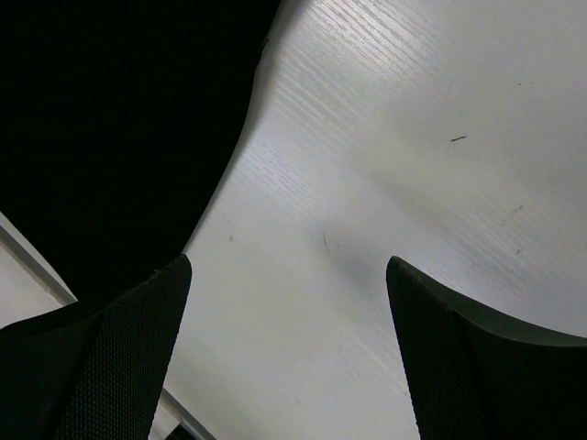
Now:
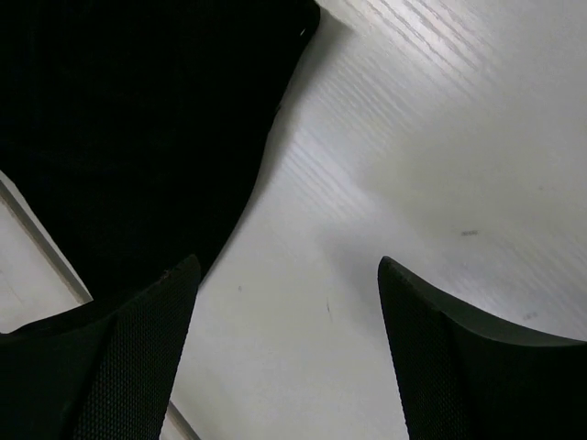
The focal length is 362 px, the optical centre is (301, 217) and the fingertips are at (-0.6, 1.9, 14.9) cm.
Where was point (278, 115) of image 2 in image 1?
[266, 48]
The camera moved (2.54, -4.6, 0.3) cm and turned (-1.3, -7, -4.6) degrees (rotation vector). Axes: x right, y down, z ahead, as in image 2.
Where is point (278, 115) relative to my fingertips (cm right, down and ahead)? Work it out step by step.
In image 1: (266, 48)
Lens distortion: small
Without the rotation = (266, 48) rotated by (1.3, 7, 4.6) degrees = (324, 38)
Parallax in y = 38 − 115 = -77 px
Pixels from centre = 38 − 217 = -179 px
Depth = (focal length × move down − pixels from centre × move ahead) ÷ parallax = (362 × (-4.6) − (-179) × 0.3) ÷ (-77) = (-1665.2 − (-53.7)) ÷ (-77) = -1611.5 ÷ (-77) = 20.9 cm
Right of the camera = (x − centre x) × depth ÷ focal length = (278 − 301) × 20.9 ÷ 362 = -1.3 cm
Down from the camera = (y − centre y) × depth ÷ focal length = (115 − 217) × 20.9 ÷ 362 = -5.9 cm
From the fingertips = (right, down, depth) − fingertips = (-1.3, -5.9, 20.9) − (-0.6, 1.9, 14.9) = (-0.7, -7.8, 6.0) cm
Between the fingers? no
